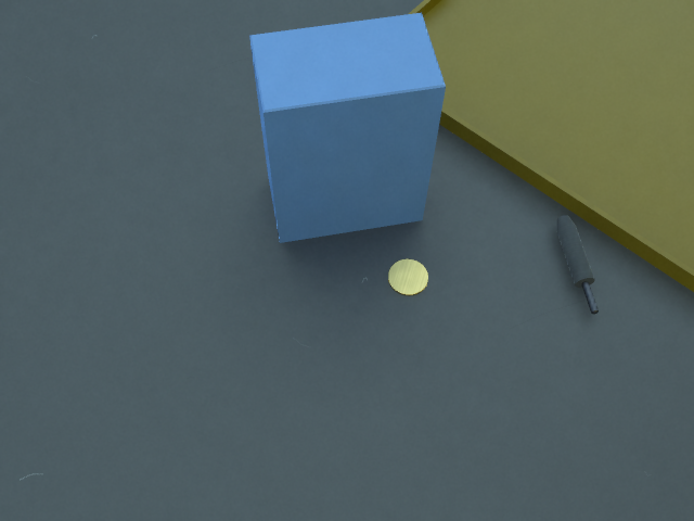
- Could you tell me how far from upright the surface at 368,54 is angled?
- 90°.
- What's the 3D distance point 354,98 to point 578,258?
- 6.3 in.
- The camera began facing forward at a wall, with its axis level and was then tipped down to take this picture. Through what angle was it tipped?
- 61°.
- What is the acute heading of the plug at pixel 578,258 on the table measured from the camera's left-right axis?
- 81°.
